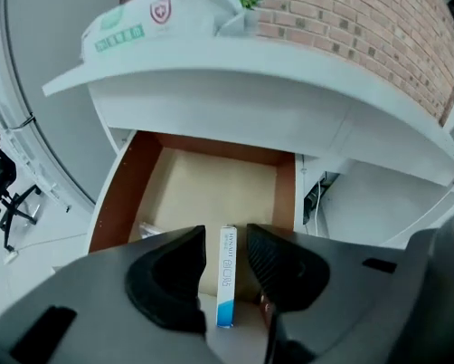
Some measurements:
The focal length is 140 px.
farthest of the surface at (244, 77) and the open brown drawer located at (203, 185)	The open brown drawer located at (203, 185).
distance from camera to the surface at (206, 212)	27.2 cm.
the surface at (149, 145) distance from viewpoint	26.2 cm.
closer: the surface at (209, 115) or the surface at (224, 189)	The surface at (209, 115).
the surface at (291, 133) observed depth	12.4 cm.
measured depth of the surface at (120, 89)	10.7 cm.
